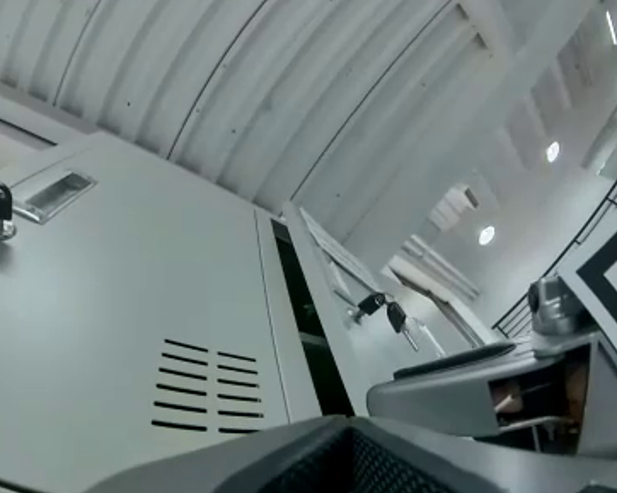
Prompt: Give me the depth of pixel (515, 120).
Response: approx. 376cm

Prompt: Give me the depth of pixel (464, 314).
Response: approx. 514cm

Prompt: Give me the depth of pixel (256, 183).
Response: approx. 150cm

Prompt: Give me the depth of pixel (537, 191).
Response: approx. 469cm

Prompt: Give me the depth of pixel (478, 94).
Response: approx. 128cm

